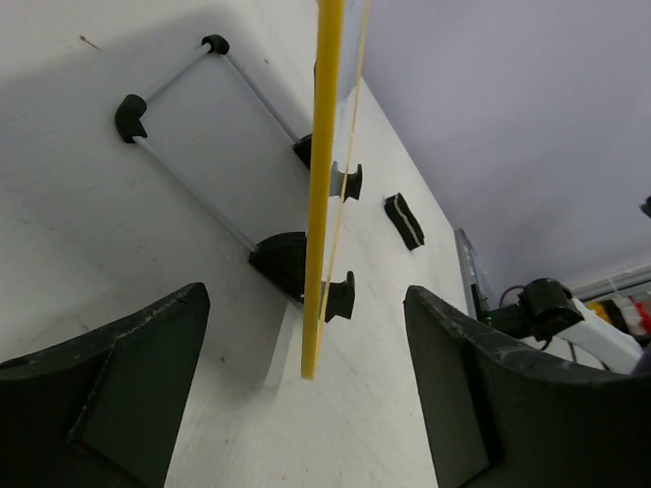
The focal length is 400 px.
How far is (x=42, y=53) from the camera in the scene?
0.550ft

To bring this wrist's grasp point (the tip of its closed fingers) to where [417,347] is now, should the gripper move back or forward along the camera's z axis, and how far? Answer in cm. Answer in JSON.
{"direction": "back", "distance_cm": 2.2}

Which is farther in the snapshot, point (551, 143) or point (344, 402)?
point (551, 143)

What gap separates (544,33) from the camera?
695mm

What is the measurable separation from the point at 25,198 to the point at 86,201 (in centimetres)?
2.2

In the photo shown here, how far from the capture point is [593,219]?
0.87 metres

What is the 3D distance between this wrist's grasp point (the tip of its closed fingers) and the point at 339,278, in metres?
0.17

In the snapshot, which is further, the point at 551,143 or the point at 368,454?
the point at 551,143

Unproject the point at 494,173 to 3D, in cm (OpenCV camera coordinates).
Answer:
(37.9, -16.0, 85.2)

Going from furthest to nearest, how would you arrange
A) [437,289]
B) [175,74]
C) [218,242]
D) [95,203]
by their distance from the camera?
[437,289], [175,74], [218,242], [95,203]

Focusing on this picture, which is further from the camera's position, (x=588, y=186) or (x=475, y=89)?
(x=588, y=186)

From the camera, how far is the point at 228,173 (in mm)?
248

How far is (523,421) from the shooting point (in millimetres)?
62

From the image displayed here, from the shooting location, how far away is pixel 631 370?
71.4 centimetres

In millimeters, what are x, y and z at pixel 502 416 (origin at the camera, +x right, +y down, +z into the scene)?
(32, 29, 69)

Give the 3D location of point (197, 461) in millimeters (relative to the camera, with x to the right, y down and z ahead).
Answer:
(-46, 81, 151)

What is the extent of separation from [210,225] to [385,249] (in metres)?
0.26

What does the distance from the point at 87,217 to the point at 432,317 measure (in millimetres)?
133

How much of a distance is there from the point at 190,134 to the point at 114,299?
0.387ft

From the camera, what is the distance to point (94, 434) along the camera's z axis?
76 mm

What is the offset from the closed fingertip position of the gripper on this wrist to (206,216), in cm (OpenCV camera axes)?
(-5.4, -3.4, 6.5)

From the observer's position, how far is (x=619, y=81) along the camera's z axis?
0.72 meters

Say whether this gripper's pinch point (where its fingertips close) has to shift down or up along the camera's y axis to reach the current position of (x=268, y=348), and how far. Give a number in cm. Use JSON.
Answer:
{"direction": "down", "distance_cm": 3.6}

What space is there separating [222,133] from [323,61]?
0.577 feet

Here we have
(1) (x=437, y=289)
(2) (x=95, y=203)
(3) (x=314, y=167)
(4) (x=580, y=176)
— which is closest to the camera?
(3) (x=314, y=167)

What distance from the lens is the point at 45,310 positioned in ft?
0.42
